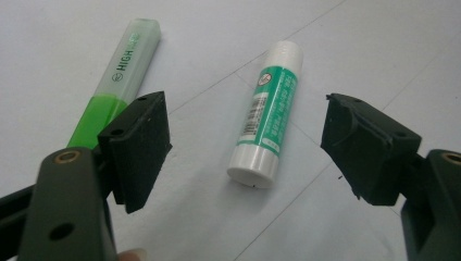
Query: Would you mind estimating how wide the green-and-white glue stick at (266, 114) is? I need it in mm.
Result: 22 mm.
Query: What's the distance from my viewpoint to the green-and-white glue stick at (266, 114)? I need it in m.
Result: 0.128 m.
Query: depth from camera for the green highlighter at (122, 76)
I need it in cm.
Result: 15.5 cm.
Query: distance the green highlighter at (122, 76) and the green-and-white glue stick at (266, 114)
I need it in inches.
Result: 3.9 in.
